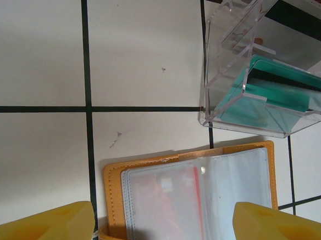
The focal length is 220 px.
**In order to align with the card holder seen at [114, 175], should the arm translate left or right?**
Left

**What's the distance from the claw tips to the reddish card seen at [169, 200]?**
7.3 centimeters

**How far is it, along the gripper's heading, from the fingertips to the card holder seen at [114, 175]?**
5.3 centimeters

